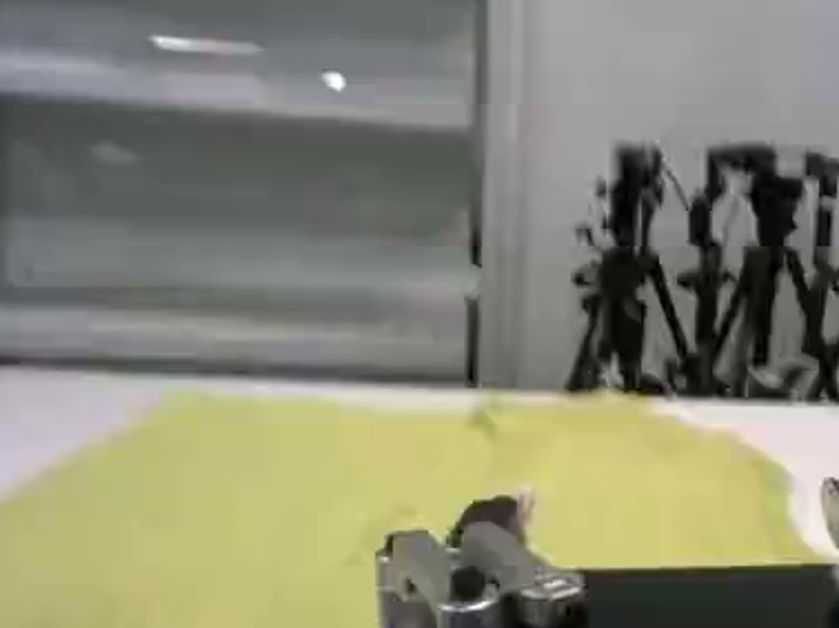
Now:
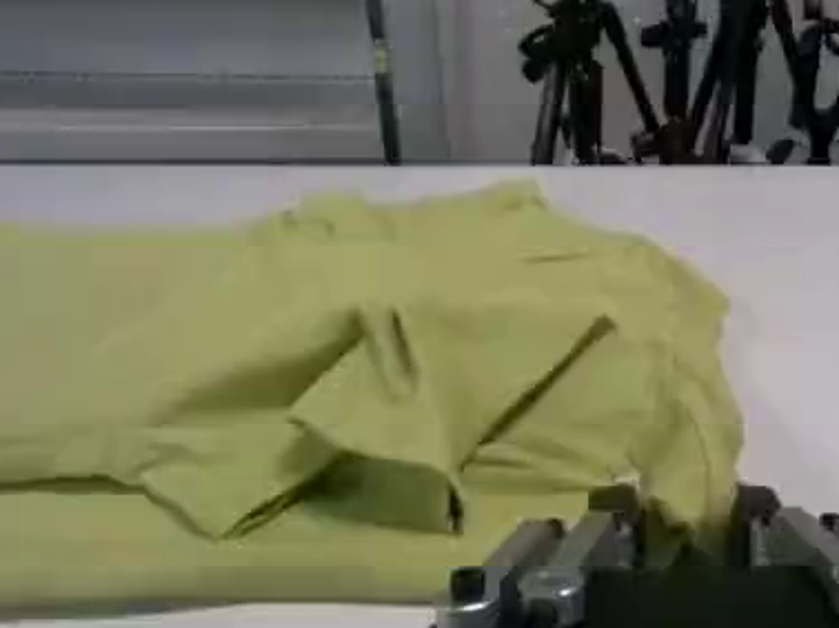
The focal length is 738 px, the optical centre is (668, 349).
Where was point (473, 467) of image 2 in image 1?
hidden
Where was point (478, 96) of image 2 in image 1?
[527, 314]
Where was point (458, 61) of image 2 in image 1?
[514, 285]
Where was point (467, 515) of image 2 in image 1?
out of view
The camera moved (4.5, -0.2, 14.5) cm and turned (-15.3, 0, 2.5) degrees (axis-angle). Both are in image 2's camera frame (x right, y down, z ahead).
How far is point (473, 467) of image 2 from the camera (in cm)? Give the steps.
Match in image 1: hidden, so can't triangulate
Depth by eye ≈ 24.0 cm
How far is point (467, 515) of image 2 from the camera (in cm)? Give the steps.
Match in image 1: out of view, so can't triangulate
Depth by eye ≈ 22.7 cm
